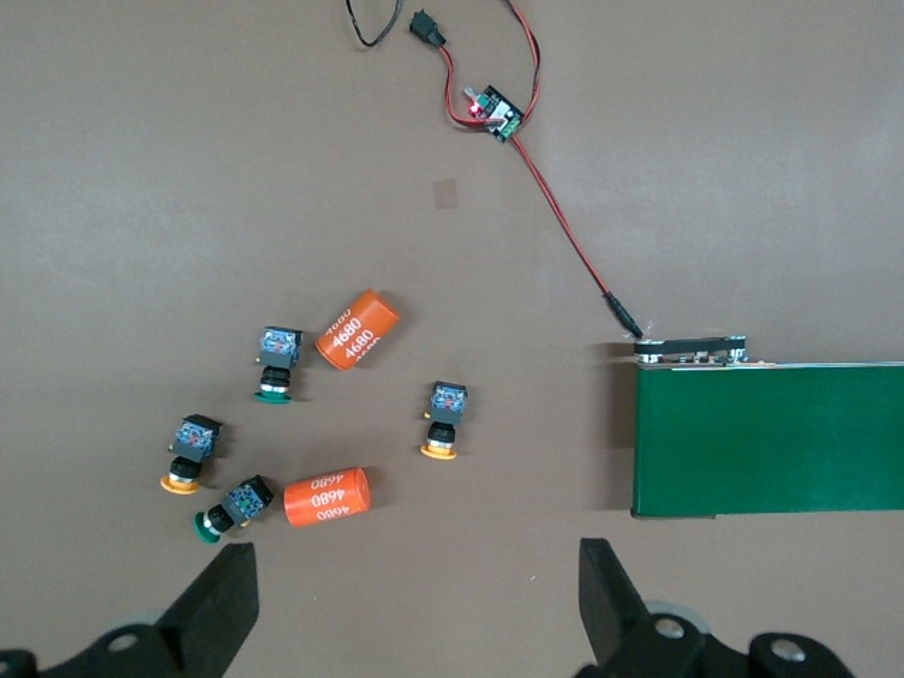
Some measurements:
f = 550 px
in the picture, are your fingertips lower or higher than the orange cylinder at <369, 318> lower
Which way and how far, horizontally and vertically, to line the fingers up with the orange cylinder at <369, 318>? 0.077 m left; 0.055 m up
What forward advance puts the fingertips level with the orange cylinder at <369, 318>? 0.388 m
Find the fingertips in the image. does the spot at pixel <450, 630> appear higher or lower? lower
